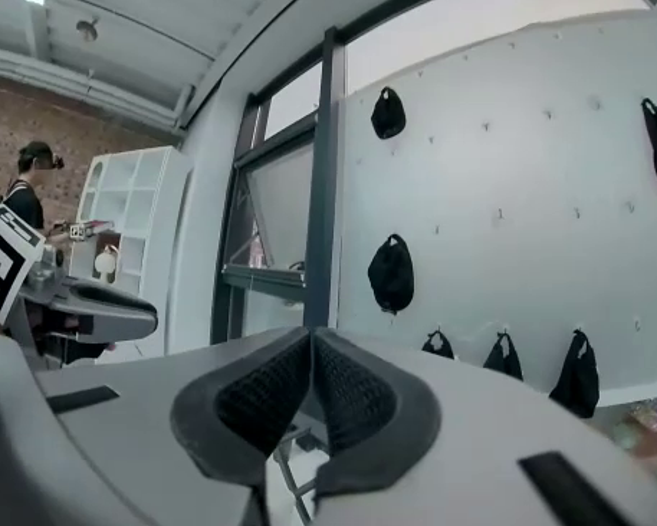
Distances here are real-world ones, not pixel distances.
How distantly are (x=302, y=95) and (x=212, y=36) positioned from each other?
1.020 metres

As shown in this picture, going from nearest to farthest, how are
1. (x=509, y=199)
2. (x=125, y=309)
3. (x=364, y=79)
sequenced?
(x=125, y=309), (x=509, y=199), (x=364, y=79)

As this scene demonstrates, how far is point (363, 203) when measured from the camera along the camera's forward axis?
82.8cm

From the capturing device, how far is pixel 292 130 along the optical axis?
100.7 centimetres

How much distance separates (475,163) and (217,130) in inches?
64.59

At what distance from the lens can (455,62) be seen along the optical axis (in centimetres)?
55.6

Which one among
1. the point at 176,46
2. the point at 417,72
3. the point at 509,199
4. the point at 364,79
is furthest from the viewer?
the point at 176,46

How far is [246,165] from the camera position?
1.371 m

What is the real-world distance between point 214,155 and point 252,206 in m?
0.471

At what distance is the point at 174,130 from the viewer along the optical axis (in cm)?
175.9

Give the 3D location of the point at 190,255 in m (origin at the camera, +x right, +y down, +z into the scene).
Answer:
(-0.893, -0.026, 1.269)

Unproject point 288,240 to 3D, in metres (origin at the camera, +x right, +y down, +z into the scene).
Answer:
(-0.220, -0.120, 1.177)

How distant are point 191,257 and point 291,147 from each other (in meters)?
0.952

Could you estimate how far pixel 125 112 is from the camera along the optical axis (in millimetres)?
1345

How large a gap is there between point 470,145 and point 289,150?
0.941m

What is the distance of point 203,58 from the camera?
4.010ft

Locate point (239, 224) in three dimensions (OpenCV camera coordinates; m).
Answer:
(-0.636, -0.260, 1.460)

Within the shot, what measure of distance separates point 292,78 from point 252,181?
84.5 centimetres

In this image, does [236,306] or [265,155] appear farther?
[236,306]

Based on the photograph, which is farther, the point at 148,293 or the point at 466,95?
the point at 148,293

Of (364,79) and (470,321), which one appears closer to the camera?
(470,321)

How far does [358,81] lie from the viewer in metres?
0.870

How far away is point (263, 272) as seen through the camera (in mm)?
1088
